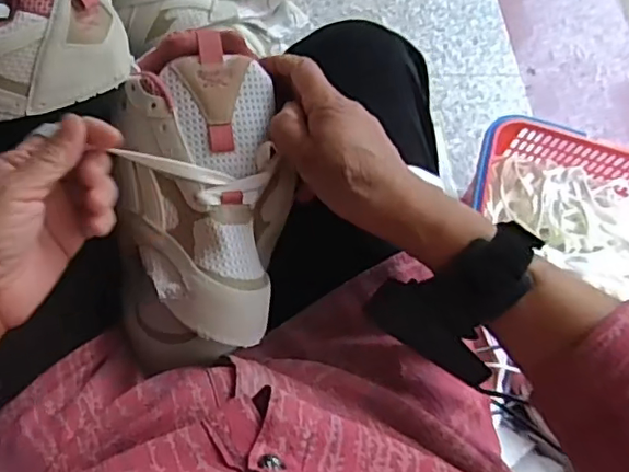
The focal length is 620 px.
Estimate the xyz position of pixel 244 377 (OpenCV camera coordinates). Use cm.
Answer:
(-4.3, 7.7, 35.7)

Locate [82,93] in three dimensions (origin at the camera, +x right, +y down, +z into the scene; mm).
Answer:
(-149, -91, 368)

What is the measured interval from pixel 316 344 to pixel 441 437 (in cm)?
8.9

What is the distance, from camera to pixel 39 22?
1.111ft

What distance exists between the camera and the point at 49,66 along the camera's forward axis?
0.349m

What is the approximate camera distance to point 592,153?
90.5 centimetres

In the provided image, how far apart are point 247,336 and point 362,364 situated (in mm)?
82

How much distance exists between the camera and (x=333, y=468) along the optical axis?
29.0cm

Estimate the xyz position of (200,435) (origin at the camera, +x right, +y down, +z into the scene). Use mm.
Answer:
(-54, 89, 289)

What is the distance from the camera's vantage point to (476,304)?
0.377 meters

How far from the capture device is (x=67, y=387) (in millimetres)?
370

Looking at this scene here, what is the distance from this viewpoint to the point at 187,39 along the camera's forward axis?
41.2 cm

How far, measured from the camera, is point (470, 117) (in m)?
1.067

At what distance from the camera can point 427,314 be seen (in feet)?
1.275
